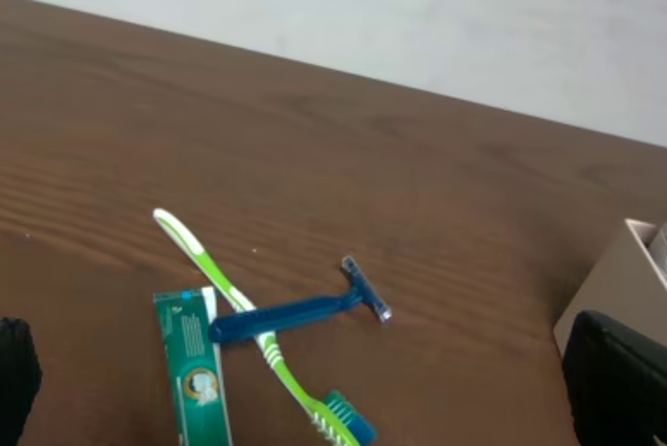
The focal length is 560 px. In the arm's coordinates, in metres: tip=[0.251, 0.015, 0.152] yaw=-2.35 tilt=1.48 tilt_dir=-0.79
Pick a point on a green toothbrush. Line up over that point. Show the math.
Green toothbrush: at (327, 421)
Spot straight below the gripper: below the picture
Gap right in the picture ~ 0.051 m
Gap up in the picture ~ 0.089 m
Picture right, in the arm's axes = (cos(yaw), sin(yaw)) = (cos(-2.35), sin(-2.35)) = (-0.703, -0.711)
Picture up, in the arm's axes = (-sin(yaw), cos(yaw)) = (0.711, -0.703)
Move = gap right * picture right + gap up * picture up = 0.051 * (-0.703, -0.711) + 0.089 * (0.711, -0.703) = (0.027, -0.099) m
Goal = tip + move = (0.251, 0.015) + (0.027, -0.099) = (0.278, -0.084) m
Length of the move = sqrt(0.027**2 + (-0.099)**2) = 0.103 m
Already lined up (within 0.02 m)? 0.103 >= 0.02, so no
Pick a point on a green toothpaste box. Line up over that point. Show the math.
Green toothpaste box: at (186, 307)
Spot straight below the gripper: below the picture
Gap right in the picture ~ -0.022 m
Gap up in the picture ~ 0.142 m
Picture right, in the arm's axes = (cos(yaw), sin(yaw)) = (cos(-2.35), sin(-2.35)) = (-0.703, -0.711)
Picture up, in the arm's axes = (-sin(yaw), cos(yaw)) = (0.711, -0.703)
Move = gap right * picture right + gap up * picture up = -0.022 * (-0.703, -0.711) + 0.142 * (0.711, -0.703) = (0.116, -0.084) m
Goal = tip + move = (0.251, 0.015) + (0.116, -0.084) = (0.367, -0.069) m
Length of the move = sqrt(0.116**2 + (-0.084)**2) = 0.143 m
Already lined up (within 0.02 m)? 0.143 >= 0.02, so no
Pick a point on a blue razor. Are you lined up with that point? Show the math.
Blue razor: at (232, 328)
Spot straight below the gripper: below the picture
Gap right in the picture ~ 0.004 m
Gap up in the picture ~ 0.129 m
Picture right, in the arm's axes = (cos(yaw), sin(yaw)) = (cos(-2.35), sin(-2.35)) = (-0.703, -0.711)
Picture up, in the arm's axes = (-sin(yaw), cos(yaw)) = (0.711, -0.703)
Move = gap right * picture right + gap up * picture up = 0.004 * (-0.703, -0.711) + 0.129 * (0.711, -0.703) = (0.089, -0.094) m
Goal = tip + move = (0.251, 0.015) + (0.089, -0.094) = (0.340, -0.079) m
Length of the move = sqrt(0.089**2 + (-0.094)**2) = 0.129 m
Lined up (within 0.02 m)? 0.129 >= 0.02, so no
